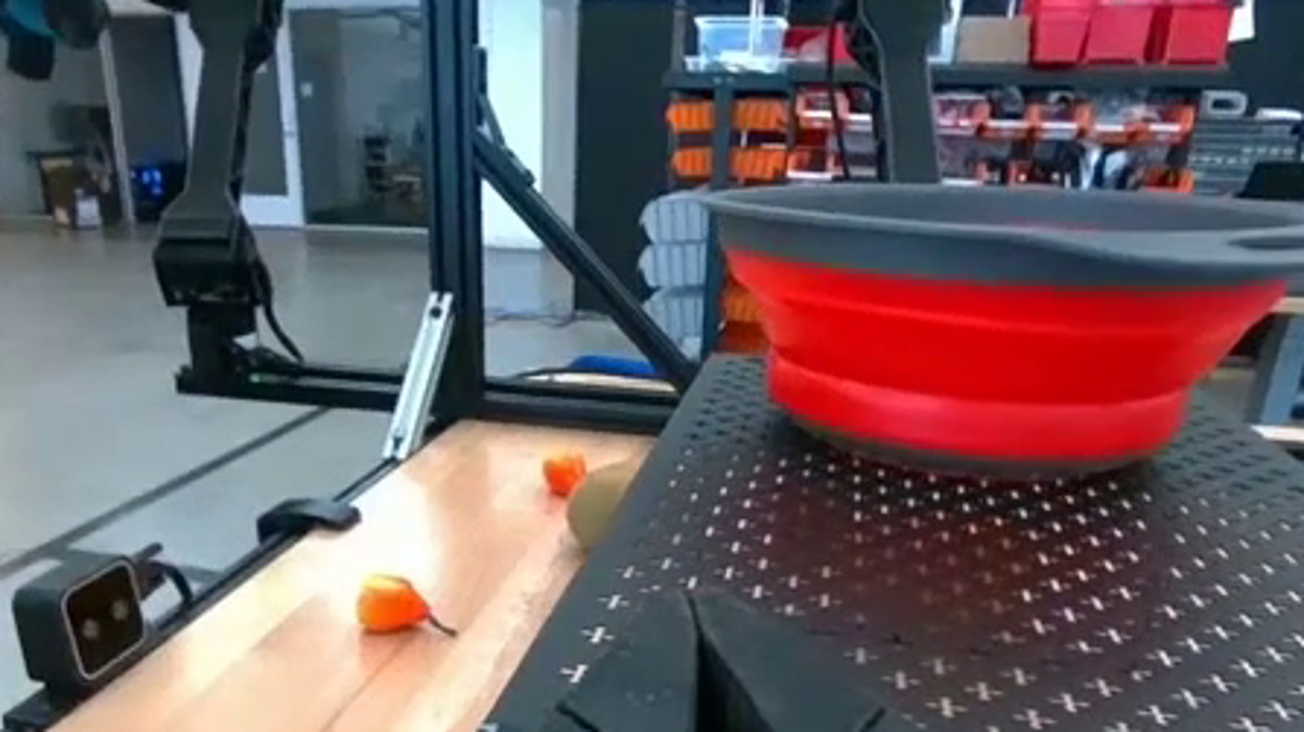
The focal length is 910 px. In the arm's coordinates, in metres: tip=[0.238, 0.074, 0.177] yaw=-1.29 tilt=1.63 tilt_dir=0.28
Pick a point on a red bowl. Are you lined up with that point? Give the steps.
Red bowl: pixel (999, 319)
Spot straight below the gripper: below the picture
Offset right in the picture ~ 0.106 m
Offset up in the picture ~ 0.176 m
Picture right, in the arm's axes = (cos(yaw), sin(yaw)) = (cos(-1.29), sin(-1.29)) = (0.277, -0.961)
Picture up, in the arm's axes = (-sin(yaw), cos(yaw)) = (0.961, 0.277)
Move = offset right * picture right + offset up * picture up = 0.106 * (0.277, -0.961) + 0.176 * (0.961, 0.277) = (0.198, -0.053) m
New position = tip + move = (0.238, 0.074) + (0.198, -0.053) = (0.436, 0.021) m
Distance to move = sqrt(0.198**2 + (-0.053)**2) = 0.205 m
Lined up (within 0.02 m)? 0.205 >= 0.02, so no
